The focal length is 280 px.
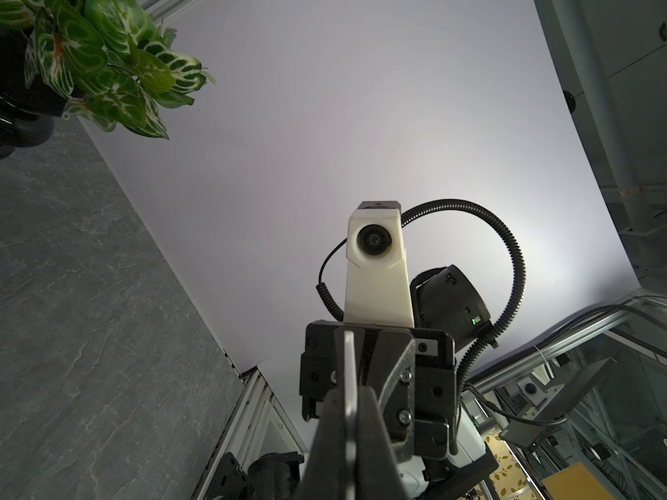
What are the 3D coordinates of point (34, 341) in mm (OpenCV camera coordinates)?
(-331, 95, 322)

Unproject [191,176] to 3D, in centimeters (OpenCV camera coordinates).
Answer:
(-30.2, -14.7, 60.8)

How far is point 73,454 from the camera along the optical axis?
0.307m

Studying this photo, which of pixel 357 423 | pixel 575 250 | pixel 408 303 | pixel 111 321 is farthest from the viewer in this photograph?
pixel 575 250

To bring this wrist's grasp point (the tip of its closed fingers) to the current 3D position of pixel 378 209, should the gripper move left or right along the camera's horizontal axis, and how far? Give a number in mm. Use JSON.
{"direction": "right", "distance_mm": 22}

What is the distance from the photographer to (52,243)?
39.1 cm

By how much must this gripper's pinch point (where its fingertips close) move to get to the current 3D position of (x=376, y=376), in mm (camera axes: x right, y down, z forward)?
(16, 3, 29)

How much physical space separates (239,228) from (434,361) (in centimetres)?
55.6

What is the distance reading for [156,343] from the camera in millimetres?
472

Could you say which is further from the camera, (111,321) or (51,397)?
(111,321)

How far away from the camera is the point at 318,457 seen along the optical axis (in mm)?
66

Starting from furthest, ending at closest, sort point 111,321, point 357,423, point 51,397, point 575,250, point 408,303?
point 575,250
point 111,321
point 51,397
point 408,303
point 357,423

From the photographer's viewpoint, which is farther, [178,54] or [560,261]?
[560,261]

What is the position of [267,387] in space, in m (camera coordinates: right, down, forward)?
(-0.162, 0.320, 0.709)

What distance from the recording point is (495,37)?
626 mm

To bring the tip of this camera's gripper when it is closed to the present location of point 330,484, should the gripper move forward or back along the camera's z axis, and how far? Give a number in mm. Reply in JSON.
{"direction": "back", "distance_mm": 37}

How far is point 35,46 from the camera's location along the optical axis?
227 millimetres

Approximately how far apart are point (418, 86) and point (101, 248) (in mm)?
682

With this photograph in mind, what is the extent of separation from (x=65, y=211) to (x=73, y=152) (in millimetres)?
129

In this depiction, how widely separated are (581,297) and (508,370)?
0.873ft

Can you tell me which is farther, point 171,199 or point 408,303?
point 171,199

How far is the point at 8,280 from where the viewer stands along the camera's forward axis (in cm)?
32.7

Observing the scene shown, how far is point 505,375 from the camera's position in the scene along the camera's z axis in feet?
2.316

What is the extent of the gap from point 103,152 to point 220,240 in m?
0.272

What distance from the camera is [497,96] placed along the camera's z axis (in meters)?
0.643

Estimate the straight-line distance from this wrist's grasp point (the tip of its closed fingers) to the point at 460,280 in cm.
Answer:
16.1

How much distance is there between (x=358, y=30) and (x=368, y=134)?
206 millimetres
